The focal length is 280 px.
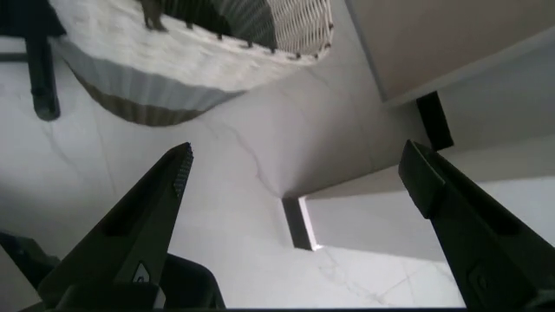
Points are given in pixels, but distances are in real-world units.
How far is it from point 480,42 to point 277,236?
86.1 centimetres

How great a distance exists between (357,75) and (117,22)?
957 mm

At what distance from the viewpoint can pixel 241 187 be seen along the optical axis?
80.0 cm

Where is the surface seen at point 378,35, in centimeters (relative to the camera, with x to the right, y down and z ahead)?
(41.1, -47.7, 110.1)

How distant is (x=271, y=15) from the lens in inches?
21.56

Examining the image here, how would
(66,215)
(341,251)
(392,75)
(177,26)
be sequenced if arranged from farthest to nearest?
1. (392,75)
2. (341,251)
3. (66,215)
4. (177,26)

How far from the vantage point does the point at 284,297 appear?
0.800m

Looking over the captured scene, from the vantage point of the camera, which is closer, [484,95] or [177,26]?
[177,26]

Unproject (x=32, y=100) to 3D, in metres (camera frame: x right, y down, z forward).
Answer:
(-0.527, -0.118, 0.602)

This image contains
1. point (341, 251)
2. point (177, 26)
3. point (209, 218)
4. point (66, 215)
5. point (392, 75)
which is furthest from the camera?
point (392, 75)

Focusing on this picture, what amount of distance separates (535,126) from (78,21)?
1230 mm

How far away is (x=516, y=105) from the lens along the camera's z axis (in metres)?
0.925

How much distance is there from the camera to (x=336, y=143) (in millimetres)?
1002

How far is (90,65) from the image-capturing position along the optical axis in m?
0.423

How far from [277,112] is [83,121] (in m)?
0.525

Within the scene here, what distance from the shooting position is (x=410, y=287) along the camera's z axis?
1.042 metres

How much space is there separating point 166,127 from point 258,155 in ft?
0.893

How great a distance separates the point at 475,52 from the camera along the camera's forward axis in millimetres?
868

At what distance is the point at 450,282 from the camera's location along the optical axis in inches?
45.46

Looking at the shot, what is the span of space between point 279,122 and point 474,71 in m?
0.641

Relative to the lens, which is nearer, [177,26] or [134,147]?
[177,26]

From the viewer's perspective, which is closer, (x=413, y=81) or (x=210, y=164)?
(x=210, y=164)

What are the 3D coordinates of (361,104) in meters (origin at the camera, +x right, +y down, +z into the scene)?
(0.339, -0.200, 1.095)
